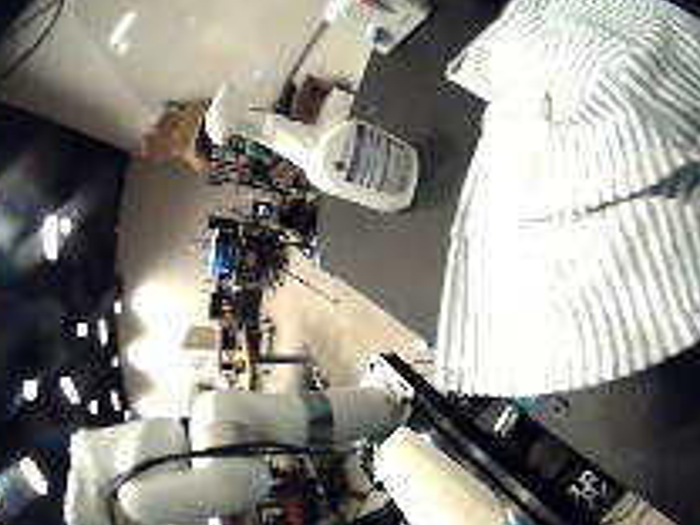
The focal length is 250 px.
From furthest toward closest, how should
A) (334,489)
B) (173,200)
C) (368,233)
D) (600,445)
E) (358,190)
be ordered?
(173,200)
(334,489)
(368,233)
(358,190)
(600,445)

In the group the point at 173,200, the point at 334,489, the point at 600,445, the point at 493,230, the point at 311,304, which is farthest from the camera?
the point at 173,200

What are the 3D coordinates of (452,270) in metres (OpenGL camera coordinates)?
(0.101, -0.006, -0.241)

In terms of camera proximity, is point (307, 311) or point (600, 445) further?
point (307, 311)

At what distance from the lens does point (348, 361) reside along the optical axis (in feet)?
6.344

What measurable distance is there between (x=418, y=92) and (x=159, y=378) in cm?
692.0

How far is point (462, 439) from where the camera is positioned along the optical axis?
0.280 m

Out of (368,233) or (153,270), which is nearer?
(368,233)

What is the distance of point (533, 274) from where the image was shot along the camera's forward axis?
177 millimetres

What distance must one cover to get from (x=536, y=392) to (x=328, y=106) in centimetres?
134.7

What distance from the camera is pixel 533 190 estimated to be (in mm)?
186

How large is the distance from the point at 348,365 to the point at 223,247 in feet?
11.251

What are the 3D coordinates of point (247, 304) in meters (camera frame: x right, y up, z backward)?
(-2.136, -0.814, -5.127)

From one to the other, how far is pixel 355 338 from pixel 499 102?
72.67 inches

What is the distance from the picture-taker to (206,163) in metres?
2.143

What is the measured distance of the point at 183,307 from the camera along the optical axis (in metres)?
4.985

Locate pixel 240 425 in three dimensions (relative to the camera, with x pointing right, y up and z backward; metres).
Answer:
(-0.148, -0.203, -0.278)

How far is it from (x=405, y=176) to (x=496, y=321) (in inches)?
9.06

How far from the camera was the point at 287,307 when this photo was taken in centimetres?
363.1

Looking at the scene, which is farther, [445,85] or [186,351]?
[186,351]

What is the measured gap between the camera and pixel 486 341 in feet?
0.665

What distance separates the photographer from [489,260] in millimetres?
228

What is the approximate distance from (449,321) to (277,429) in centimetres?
27.9
